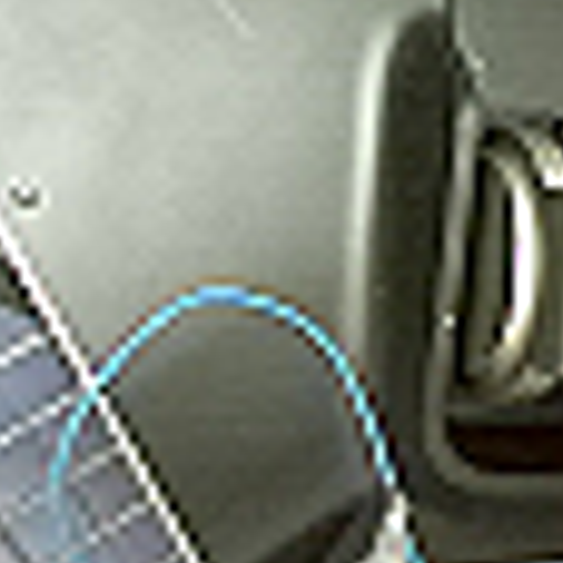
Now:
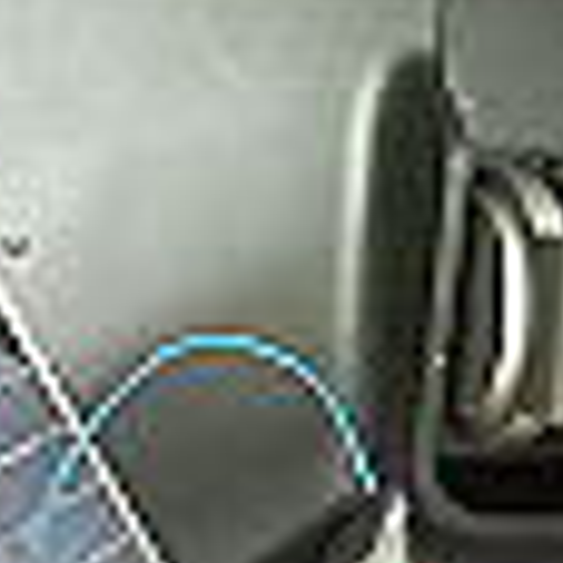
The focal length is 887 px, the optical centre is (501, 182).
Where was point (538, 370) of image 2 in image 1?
[548, 321]
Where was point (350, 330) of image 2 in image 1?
[360, 291]
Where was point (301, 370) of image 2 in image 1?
[311, 330]
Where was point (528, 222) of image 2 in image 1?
[538, 176]
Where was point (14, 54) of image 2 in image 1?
[24, 5]
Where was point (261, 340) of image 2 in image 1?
[272, 299]
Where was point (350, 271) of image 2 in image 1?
[360, 229]
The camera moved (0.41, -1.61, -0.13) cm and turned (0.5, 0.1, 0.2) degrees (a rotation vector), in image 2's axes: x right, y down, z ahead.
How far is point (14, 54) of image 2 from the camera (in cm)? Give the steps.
Same point in image 1: (24, 5)
Lens distortion: small
With the camera's turn undone = (24, 5) rotated by (-0.5, -0.1, -0.2) degrees = (22, 15)
Disparity in y = 15 − 54 = -39 px
Pixels from centre = 15 − 182 = -167 px
Depth = (focal length × move down − pixels from centre × move ahead) ÷ disparity = (887 × (-1.61) − (-167) × (-0.13)) ÷ (-39) = (-1428.07 − 21.71) ÷ (-39) = -1449.78 ÷ (-39) = 37.2 cm
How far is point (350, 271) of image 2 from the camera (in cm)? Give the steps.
Same point in image 1: (360, 229)
Lens distortion: small
With the camera's turn undone = (360, 229) rotated by (-0.5, -0.1, -0.2) degrees = (359, 237)
Disparity in y = 237 − 271 = -34 px
Pixels from centre = 237 − 182 = 55 px
Depth = (focal length × move down − pixels from centre × move ahead) ÷ disparity = (887 × (-1.61) − 55 × (-0.13)) ÷ (-34) = (-1428.07 − (-7.15)) ÷ (-34) = -1420.92 ÷ (-34) = 41.8 cm
